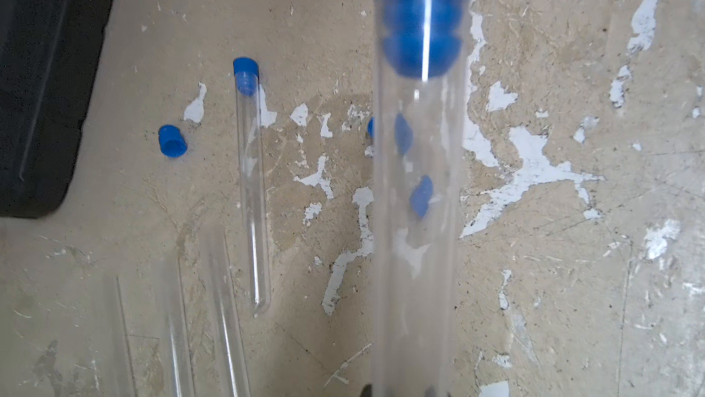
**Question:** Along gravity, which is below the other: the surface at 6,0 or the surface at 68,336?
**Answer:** The surface at 68,336.

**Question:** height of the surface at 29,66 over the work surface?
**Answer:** 0.045 meters.

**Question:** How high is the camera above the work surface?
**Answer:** 0.181 meters.

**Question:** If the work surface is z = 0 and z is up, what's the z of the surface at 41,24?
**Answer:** 0.045 meters.

